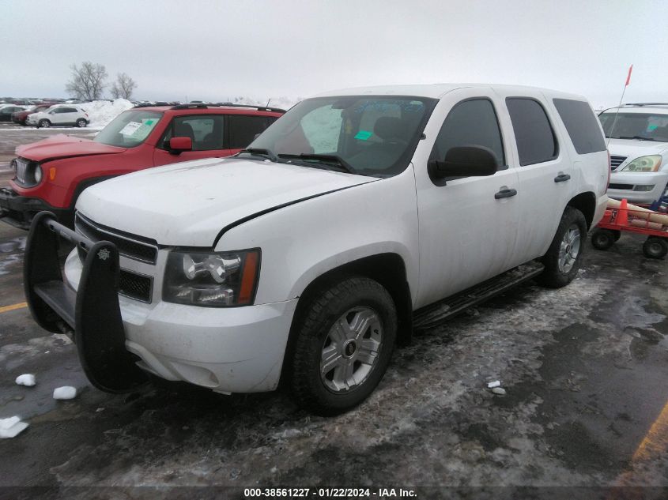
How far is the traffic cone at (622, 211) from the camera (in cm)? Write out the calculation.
Edges: (622, 199), (621, 226)
Actual size ~ 33.0 cm
Size in the image = sqrt((622 - 621)**2 + (226 - 199)**2) = 27 px
Focal length ~ 480 px
Depth = focal length * actual size / size in the image = 480 * 33.0 / 27 = 586.7 cm
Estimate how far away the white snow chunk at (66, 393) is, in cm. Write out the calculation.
Edges: (52, 393), (77, 393)
Actual size ~ 15.3 cm
Size in the image = 77 - 52 = 25 px
Depth = focal length * actual size / size in the image = 480 * 15.3 / 25 = 293.8 cm
